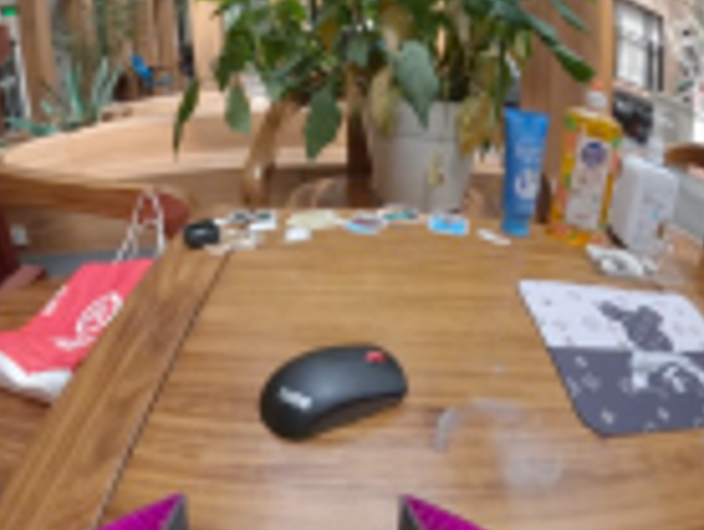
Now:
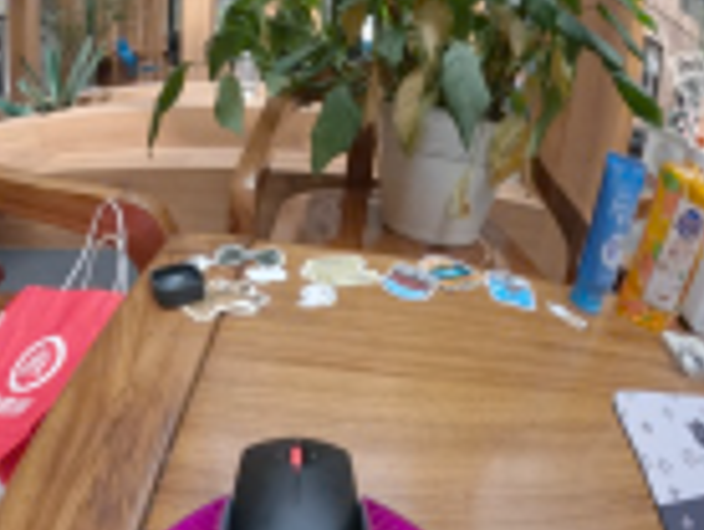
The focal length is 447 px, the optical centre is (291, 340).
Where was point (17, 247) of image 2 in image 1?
[58, 252]
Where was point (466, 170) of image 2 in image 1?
[438, 146]
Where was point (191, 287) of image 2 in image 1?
[210, 236]
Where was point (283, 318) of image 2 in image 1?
[272, 249]
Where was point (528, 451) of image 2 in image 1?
[433, 309]
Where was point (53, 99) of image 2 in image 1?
[77, 117]
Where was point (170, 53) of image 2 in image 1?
[185, 64]
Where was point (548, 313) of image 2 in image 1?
[477, 237]
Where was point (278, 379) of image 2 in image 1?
[265, 279]
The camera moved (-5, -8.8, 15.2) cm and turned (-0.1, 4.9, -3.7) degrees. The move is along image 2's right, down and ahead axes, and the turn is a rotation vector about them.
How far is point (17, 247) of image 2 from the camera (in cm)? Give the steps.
In image 1: (58, 252)
Lens distortion: too large to triangulate
Estimated depth ≈ 158.6 cm
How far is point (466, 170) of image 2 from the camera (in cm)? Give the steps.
In image 1: (438, 146)
Lens distortion: too large to triangulate
Estimated depth ≈ 71.1 cm
